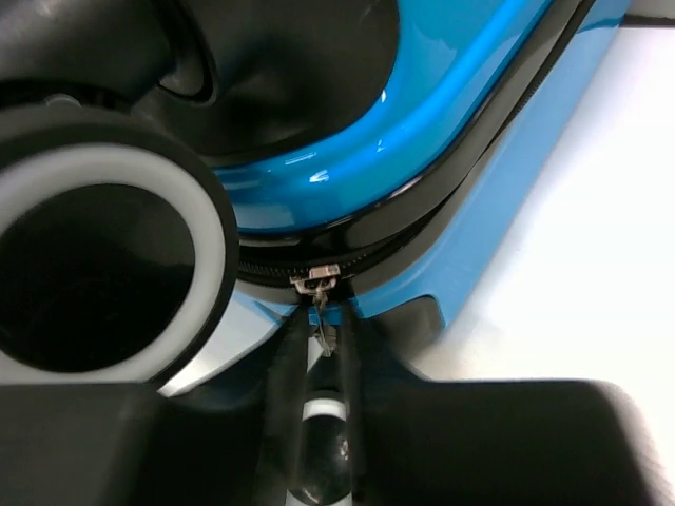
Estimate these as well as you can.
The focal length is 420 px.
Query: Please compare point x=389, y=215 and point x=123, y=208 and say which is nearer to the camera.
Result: Point x=123, y=208
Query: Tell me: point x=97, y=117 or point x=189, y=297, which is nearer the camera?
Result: Point x=97, y=117
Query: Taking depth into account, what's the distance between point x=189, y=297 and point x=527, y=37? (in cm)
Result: 13.6 cm
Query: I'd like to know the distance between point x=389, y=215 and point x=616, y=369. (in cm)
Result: 13.8 cm
